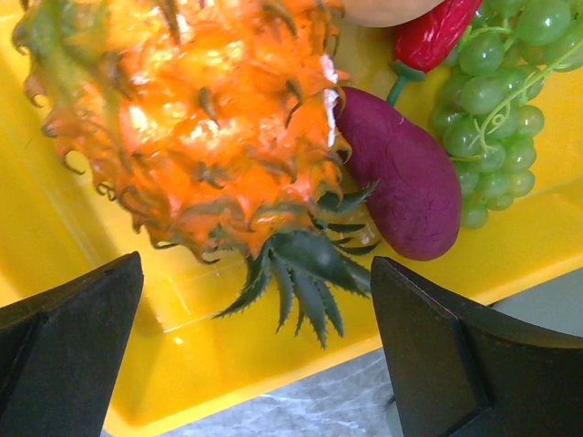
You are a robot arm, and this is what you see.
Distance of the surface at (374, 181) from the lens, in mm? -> 191 mm.
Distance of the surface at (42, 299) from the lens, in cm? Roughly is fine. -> 10 cm.
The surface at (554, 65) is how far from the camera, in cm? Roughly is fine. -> 17 cm.
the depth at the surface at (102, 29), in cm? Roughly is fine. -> 9 cm.
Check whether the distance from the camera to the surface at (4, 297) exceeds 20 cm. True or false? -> False.
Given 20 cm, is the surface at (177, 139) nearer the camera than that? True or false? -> True.
